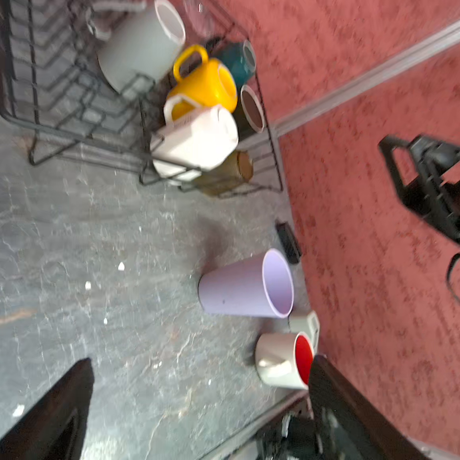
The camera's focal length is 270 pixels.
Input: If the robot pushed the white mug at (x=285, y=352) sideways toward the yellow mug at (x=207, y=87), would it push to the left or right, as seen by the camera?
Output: Left
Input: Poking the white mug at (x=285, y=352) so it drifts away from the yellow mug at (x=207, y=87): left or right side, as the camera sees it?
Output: Left
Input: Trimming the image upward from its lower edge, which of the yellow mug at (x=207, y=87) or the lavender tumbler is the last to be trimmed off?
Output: The yellow mug
